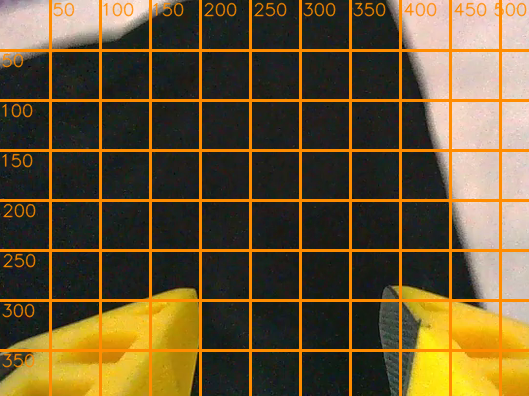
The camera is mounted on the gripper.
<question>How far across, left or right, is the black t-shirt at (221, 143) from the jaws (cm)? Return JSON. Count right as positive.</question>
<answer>{"right_cm": -3.6}</answer>
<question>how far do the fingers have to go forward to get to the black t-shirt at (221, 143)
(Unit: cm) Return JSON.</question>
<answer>{"value_cm": 12.6}</answer>
